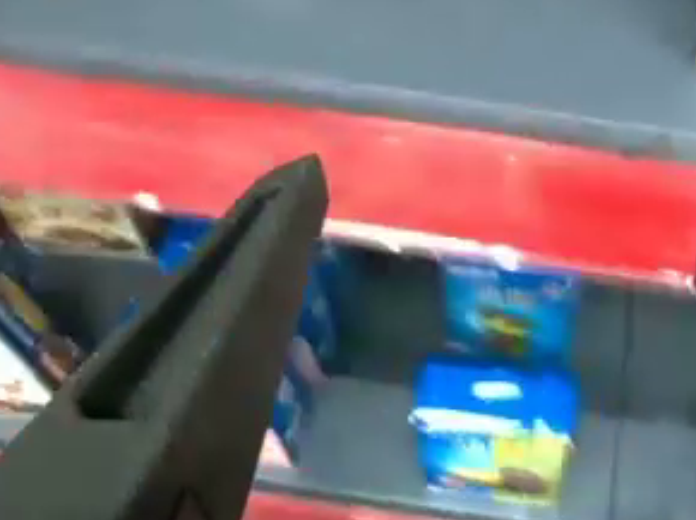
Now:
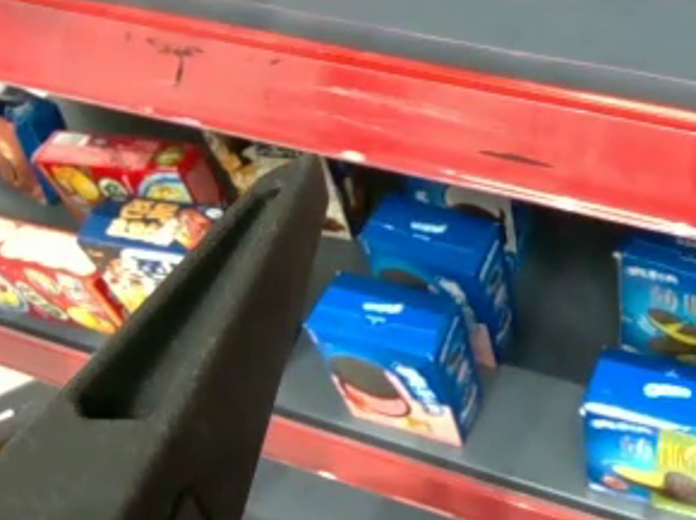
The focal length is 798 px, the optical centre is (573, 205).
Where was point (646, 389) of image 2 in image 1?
[476, 389]
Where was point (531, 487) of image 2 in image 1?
[371, 499]
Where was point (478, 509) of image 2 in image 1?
out of view
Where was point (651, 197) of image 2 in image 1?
[452, 217]
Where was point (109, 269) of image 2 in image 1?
out of view
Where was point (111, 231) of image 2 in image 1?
out of view
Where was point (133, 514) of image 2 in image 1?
on the gripper
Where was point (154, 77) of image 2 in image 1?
out of view
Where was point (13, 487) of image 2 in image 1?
on the gripper
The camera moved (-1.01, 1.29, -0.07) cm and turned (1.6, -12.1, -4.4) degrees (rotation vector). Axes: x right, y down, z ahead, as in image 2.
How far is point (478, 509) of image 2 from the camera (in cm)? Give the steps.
Match in image 1: out of view, so can't triangulate
Depth by eye ~ 59.8 cm
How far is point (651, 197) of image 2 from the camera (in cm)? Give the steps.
Match in image 1: (452, 217)
Lens distortion: small
Corrected for the turn = (452, 217) rotated by (-1.6, 12.1, 4.4) degrees = (620, 236)
Disparity in y = 236 - 197 = 39 px
Pixels from centre = 236 - 205 = 31 px
Depth = (focal length * move down - pixels from centre * move ahead) / disparity = (798 * 1.29 - 31 * (-0.07)) / 39 = (1029.42 - (-2.17)) / 39 = 1031.59 / 39 = 26.5 cm
